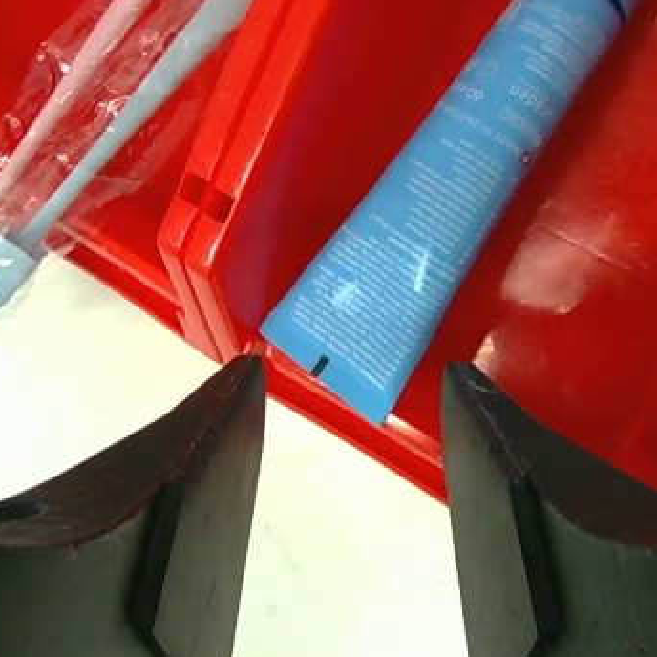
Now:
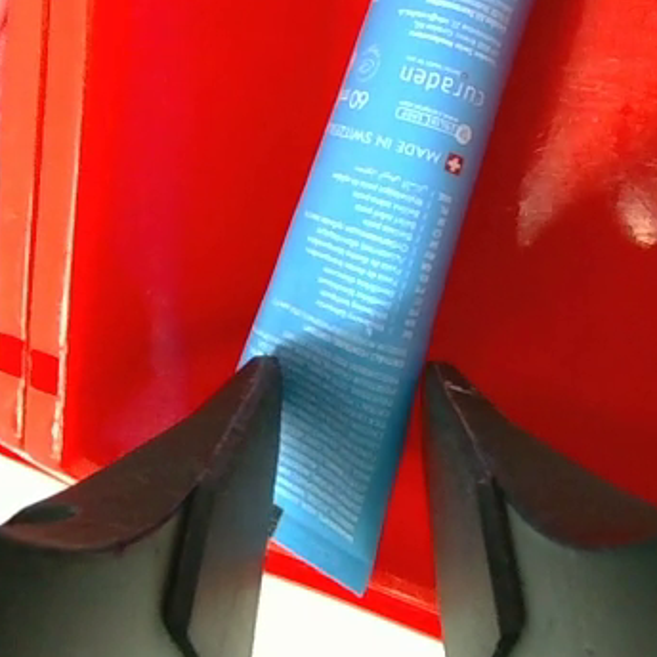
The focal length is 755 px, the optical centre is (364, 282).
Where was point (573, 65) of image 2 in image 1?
[615, 112]
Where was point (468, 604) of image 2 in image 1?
on the gripper
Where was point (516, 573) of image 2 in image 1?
on the gripper
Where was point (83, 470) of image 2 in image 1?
[218, 283]
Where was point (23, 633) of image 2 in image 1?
on the gripper
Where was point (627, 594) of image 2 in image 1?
on the gripper
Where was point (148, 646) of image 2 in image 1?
on the gripper
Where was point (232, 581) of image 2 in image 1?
on the gripper
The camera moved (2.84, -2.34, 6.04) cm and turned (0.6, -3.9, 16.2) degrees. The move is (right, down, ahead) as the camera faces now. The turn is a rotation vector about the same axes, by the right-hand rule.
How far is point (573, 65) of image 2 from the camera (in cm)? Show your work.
In image 1: (615, 112)
Lens distortion: small
Corrected for the turn = (615, 112) rotated by (-0.6, 3.9, -16.2) degrees = (614, 45)
Parallax in x = 614 - 573 = 41 px
Pixels from centre = 614 - 364 = 250 px
Depth = (focal length * move right - pixels from centre * move ahead) / parallax = (755 * 2.84 - 250 * 6.04) / 41 = (2144.2 - 1510) / 41 = 634.2 / 41 = 15.5 cm
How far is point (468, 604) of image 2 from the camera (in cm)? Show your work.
In image 1: it moves with the camera, so can't triangulate
Depth ≈ 9.1 cm
